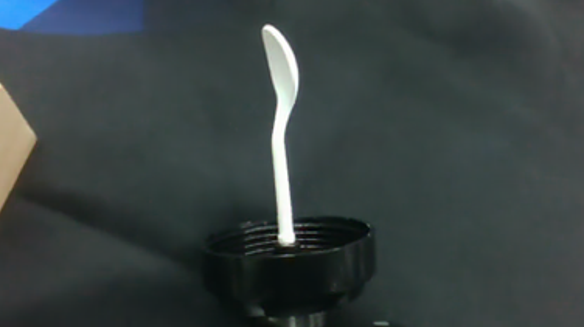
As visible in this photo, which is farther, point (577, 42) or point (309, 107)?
point (577, 42)

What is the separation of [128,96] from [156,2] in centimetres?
4.7

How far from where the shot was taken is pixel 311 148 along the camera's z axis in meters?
0.309

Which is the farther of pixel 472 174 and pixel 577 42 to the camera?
pixel 577 42

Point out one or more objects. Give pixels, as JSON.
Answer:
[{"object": "spoon", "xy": [275, 134]}, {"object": "lid", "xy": [288, 254]}]

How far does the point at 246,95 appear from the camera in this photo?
31.0cm

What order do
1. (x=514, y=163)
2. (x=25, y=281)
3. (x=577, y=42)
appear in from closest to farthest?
(x=25, y=281), (x=514, y=163), (x=577, y=42)

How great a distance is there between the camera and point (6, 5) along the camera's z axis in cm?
30.4

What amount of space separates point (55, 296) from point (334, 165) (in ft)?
0.409

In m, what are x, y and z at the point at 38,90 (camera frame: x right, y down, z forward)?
(-0.105, -0.030, 0.296)

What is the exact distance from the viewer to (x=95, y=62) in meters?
0.303

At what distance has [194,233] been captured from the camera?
291mm

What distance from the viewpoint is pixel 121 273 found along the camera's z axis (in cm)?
28.2

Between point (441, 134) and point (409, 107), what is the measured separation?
1.9 cm

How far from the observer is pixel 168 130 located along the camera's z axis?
11.84 inches

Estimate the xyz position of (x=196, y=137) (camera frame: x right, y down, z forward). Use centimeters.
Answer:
(-4.1, -1.1, 30.2)

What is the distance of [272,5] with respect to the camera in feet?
1.063
